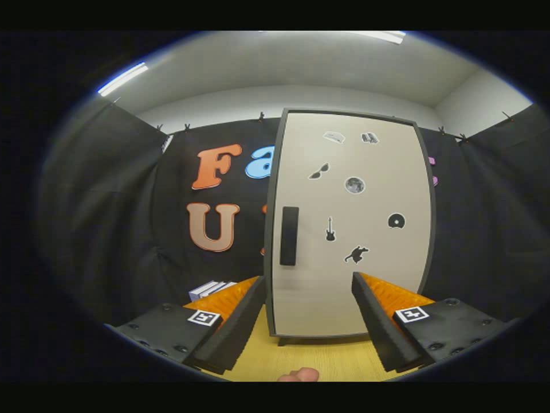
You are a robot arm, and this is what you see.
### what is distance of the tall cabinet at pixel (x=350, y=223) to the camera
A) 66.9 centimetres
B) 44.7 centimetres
B

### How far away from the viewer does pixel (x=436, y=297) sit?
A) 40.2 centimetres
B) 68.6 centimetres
B

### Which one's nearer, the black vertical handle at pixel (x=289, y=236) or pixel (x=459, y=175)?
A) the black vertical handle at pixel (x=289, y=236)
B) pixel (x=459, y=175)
A

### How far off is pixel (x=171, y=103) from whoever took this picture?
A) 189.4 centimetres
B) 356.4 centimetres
A

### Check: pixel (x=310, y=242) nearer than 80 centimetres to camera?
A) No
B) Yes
B

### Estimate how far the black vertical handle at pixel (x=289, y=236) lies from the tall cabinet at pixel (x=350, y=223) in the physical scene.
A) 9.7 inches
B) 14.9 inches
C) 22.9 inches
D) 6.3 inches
D

